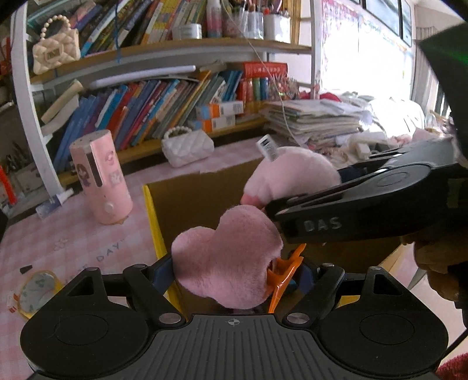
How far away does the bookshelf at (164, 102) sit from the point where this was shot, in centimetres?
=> about 57.2cm
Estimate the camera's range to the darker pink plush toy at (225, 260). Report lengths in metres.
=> about 0.107m
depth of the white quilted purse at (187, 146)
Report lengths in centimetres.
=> about 53.2cm
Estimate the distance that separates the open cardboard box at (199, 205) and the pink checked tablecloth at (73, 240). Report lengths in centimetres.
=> about 27.3cm
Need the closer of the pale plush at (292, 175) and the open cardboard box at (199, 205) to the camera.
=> the pale plush
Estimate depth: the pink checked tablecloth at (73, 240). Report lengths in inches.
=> about 13.1in
